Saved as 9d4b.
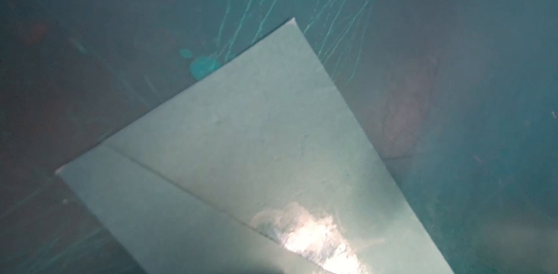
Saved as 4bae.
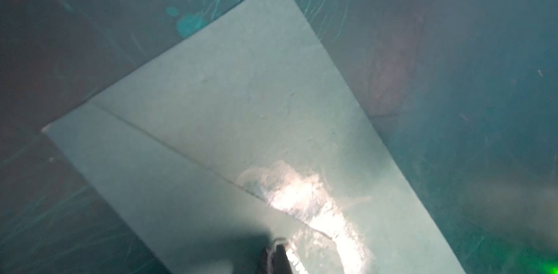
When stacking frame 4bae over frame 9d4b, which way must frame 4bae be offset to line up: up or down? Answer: down
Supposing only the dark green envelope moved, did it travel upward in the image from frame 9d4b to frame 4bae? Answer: yes
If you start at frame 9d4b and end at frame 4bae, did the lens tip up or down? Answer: down
